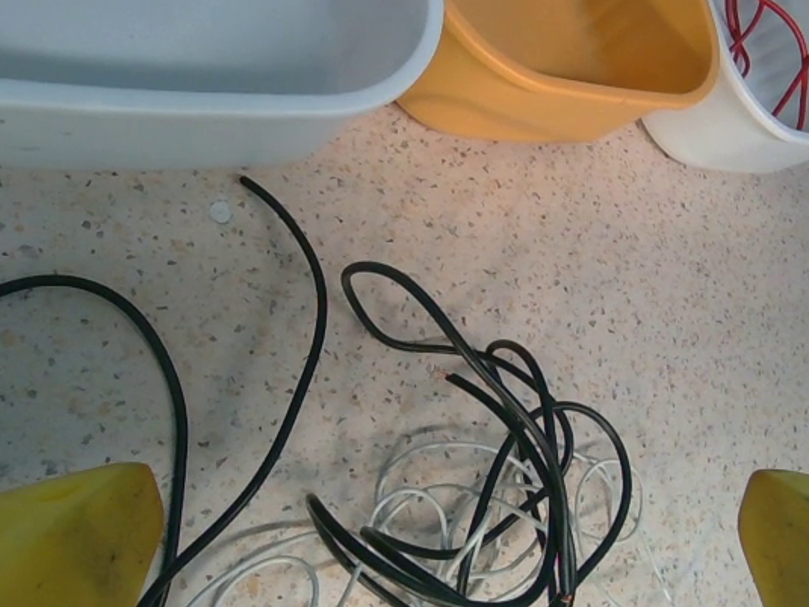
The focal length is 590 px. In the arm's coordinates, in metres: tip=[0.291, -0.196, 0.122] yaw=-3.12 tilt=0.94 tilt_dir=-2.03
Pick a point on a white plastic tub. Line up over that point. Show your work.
White plastic tub: pixel (129, 44)
Spot straight below the gripper: (260, 493)
Error right in the picture: about -0.060 m
Error up in the picture: about 0.141 m
Picture right, in the arm's axes = (cos(yaw), sin(yaw)) = (cos(-3.12), sin(-3.12)) = (-1.000, -0.022)
Picture up, in the arm's axes = (-sin(yaw), cos(yaw)) = (0.022, -1.000)
Move = error right * picture right + error up * picture up = -0.060 * (-1.000, -0.022) + 0.141 * (0.022, -1.000) = (0.063, -0.140) m
Goal = tip + move = (0.291, -0.196) + (0.063, -0.140) = (0.354, -0.336) m
Length of the move = sqrt(0.063^2 + (-0.140)^2) = 0.154 m
Lined up already (within 0.02 m)? 0.154 >= 0.02, so no
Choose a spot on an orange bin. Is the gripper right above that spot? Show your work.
Orange bin: pixel (579, 29)
Spot straight below the gripper: (260, 493)
Error right in the picture: about 0.143 m
Error up in the picture: about 0.237 m
Picture right, in the arm's axes = (cos(yaw), sin(yaw)) = (cos(-3.12), sin(-3.12)) = (-1.000, -0.022)
Picture up, in the arm's axes = (-sin(yaw), cos(yaw)) = (0.022, -1.000)
Move = error right * picture right + error up * picture up = 0.143 * (-1.000, -0.022) + 0.237 * (0.022, -1.000) = (-0.138, -0.240) m
Goal = tip + move = (0.291, -0.196) + (-0.138, -0.240) = (0.153, -0.436) m
Length of the move = sqrt((-0.138)^2 + (-0.240)^2) = 0.277 m
Lined up (within 0.02 m)? 0.277 >= 0.02, so no
